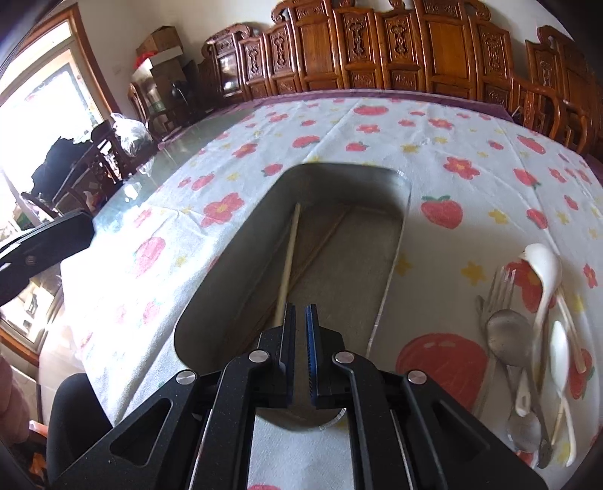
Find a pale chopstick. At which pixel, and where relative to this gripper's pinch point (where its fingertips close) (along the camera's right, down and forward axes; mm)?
[288,256], offset (-12, -34, 88)

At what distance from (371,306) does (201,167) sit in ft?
1.433

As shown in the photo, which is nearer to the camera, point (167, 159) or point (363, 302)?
point (363, 302)

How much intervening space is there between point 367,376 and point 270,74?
1600 millimetres

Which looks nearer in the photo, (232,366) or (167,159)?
(232,366)

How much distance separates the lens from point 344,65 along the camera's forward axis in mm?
907

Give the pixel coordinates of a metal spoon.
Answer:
[506, 339]

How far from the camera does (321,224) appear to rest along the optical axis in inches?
9.30

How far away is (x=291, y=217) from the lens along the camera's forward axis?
9.56 inches

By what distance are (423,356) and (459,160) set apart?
0.278 meters

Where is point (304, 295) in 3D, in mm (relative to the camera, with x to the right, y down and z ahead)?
(3, 34, 192)

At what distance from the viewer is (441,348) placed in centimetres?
13.5

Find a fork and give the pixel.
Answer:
[499,286]

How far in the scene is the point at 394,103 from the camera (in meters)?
0.438

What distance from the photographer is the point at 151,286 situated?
0.814 feet

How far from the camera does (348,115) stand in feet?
1.395

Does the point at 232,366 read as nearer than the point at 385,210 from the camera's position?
Yes

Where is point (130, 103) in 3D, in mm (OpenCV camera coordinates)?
(-1445, -1280, 1248)

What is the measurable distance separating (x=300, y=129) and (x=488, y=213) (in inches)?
14.74

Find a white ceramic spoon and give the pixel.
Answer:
(543, 271)

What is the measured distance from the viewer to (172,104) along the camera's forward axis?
1.313 meters
